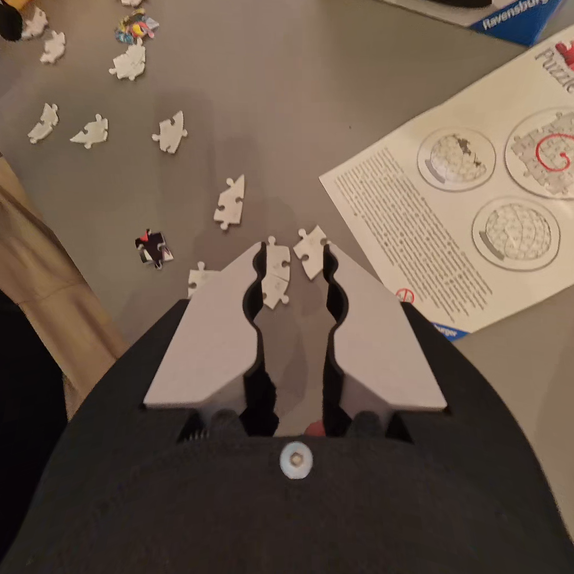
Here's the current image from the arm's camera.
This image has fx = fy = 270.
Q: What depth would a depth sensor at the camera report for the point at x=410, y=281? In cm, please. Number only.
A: 18.4
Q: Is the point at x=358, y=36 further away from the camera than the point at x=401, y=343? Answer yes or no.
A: yes
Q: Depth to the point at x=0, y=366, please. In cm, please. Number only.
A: 23.4
